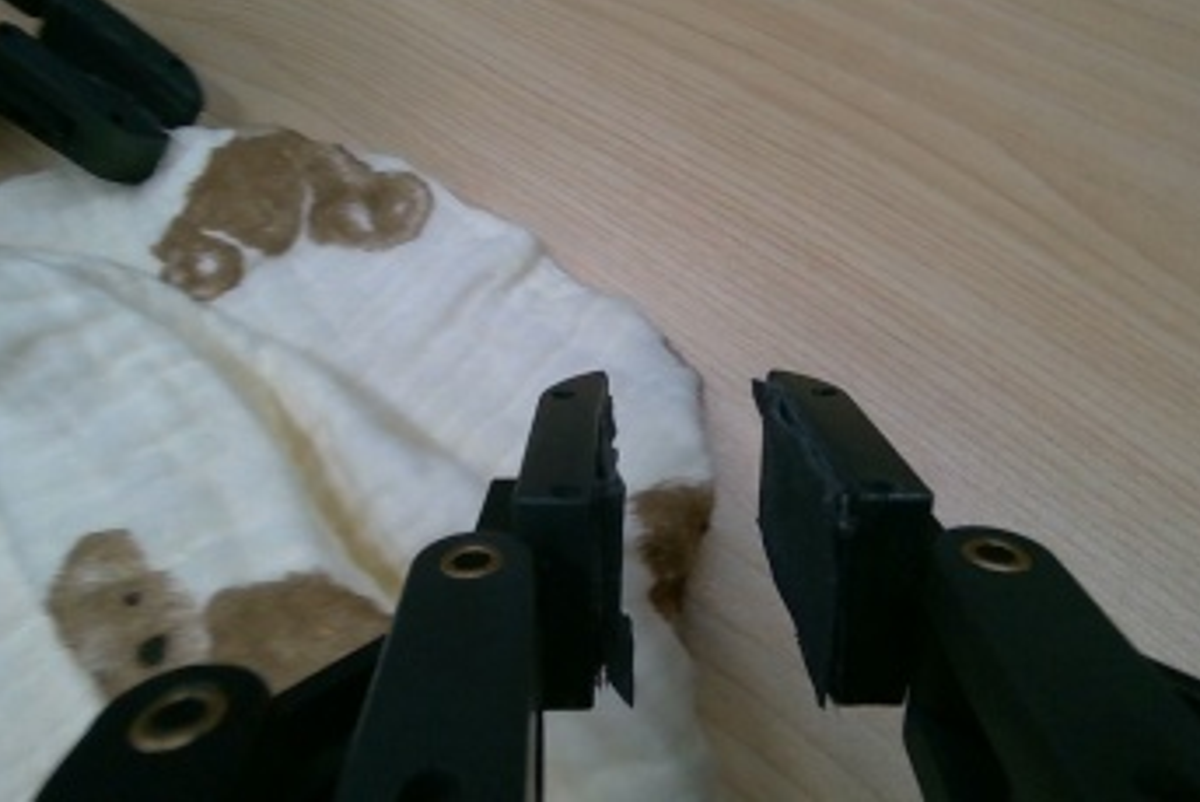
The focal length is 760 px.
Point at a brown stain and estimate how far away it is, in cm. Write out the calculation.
Position in the image: (669, 506)
Edges: (671, 481), (671, 618)
Span in the image = 618 − 481 = 137 px
True span ≈ 2.4 cm
Depth = focal length × true span / span in the image = 760 × 2.4 / 137 = 13.3 cm
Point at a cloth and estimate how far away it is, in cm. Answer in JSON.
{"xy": [229, 355], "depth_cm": 15.9}
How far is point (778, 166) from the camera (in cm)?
18.6
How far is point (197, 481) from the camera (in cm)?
13.3
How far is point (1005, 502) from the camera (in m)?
0.140
